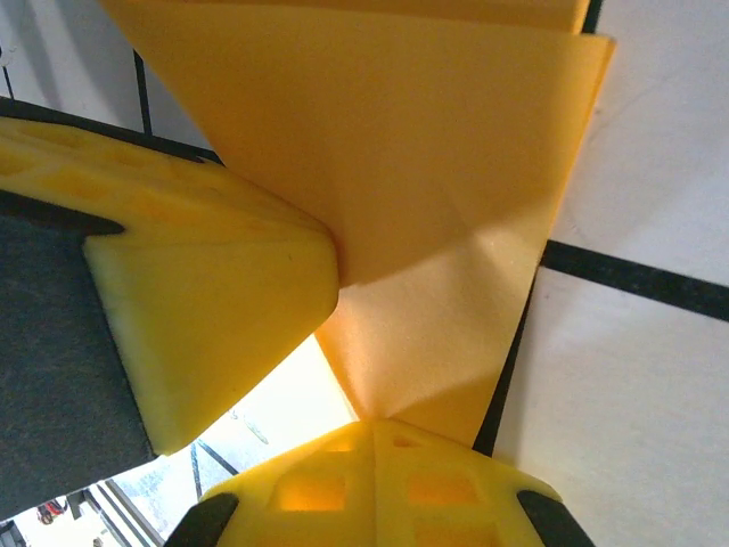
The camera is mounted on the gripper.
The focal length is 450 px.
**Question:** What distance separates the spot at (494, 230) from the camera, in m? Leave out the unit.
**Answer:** 0.061

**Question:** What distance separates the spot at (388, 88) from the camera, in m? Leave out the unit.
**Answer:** 0.063

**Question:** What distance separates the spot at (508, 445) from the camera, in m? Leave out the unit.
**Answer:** 0.073

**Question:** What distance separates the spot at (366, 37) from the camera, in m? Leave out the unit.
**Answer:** 0.062

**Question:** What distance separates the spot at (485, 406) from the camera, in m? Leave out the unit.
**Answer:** 0.073

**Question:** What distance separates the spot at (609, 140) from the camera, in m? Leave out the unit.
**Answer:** 0.051

